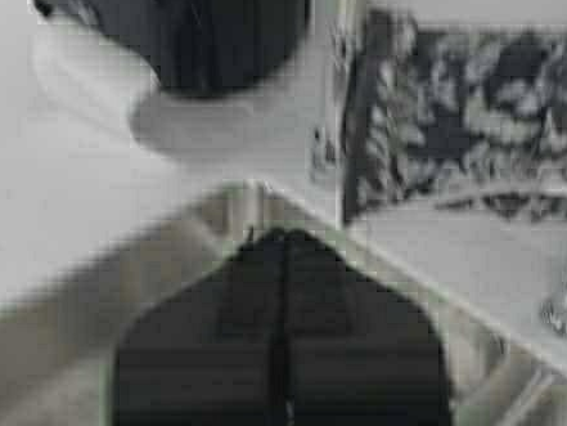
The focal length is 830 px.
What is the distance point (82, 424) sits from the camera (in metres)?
0.762

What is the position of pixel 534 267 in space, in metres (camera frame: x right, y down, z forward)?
(0.218, 0.047, 0.712)

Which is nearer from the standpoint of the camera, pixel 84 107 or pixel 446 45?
pixel 446 45

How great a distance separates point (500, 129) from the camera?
1.706 ft

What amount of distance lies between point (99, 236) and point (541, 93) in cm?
42.9

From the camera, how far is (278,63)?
2.589 feet

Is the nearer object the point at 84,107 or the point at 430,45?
the point at 430,45

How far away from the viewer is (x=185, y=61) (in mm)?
723

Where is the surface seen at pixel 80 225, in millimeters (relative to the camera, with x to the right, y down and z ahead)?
(-188, 12, 772)

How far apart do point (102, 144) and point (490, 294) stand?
423 millimetres

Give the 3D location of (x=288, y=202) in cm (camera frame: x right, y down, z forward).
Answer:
(0.5, -1.0, 80.5)

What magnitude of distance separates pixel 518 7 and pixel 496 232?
211 millimetres

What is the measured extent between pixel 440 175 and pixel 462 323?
176 mm

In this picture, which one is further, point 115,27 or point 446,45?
point 115,27

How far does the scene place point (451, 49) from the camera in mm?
498

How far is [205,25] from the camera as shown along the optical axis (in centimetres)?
70.2

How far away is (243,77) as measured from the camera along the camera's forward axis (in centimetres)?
75.8

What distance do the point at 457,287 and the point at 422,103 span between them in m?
0.243

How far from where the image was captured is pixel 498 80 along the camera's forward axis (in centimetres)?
49.9

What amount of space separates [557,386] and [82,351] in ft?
1.381

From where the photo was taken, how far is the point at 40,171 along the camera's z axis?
831 millimetres
